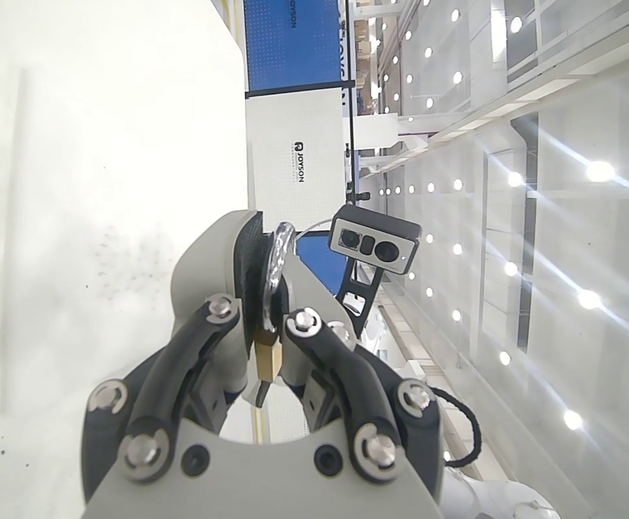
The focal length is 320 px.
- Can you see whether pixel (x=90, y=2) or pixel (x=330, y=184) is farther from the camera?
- pixel (x=330, y=184)
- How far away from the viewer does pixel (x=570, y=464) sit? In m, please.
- roughly 4.67 meters
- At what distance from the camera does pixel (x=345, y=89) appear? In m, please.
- roughly 2.91 meters
